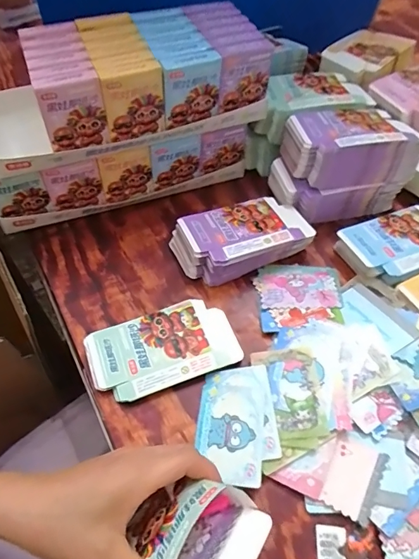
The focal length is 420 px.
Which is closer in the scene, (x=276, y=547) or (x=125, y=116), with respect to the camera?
(x=276, y=547)

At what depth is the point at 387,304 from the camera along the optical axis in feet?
1.528

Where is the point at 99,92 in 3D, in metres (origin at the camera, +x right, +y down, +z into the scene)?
(-0.113, -0.192, 0.417)

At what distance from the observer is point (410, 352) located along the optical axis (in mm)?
424

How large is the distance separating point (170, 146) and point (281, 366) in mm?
286

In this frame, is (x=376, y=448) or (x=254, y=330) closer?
(x=376, y=448)

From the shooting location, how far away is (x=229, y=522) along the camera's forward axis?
29.4cm

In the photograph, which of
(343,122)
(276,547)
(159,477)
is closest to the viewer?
(159,477)

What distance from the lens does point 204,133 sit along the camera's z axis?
50.9 cm

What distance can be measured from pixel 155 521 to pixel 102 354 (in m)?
0.173

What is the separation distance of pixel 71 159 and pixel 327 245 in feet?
1.075

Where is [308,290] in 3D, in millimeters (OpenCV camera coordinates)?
(114, 12, 488)

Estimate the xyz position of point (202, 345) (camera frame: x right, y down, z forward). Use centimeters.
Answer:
(-0.7, 6.9, 44.2)

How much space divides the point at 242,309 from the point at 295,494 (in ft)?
0.627

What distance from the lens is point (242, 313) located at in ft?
1.584

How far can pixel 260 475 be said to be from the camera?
377mm

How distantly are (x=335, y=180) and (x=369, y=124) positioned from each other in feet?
0.268

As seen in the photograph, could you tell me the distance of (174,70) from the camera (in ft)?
1.396

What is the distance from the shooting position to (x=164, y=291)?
0.490m

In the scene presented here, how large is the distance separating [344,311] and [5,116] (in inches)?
18.47

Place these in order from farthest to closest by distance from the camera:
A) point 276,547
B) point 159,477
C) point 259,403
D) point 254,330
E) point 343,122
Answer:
point 343,122, point 254,330, point 259,403, point 276,547, point 159,477

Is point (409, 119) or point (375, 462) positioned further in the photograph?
point (409, 119)

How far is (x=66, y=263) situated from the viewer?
51.0cm
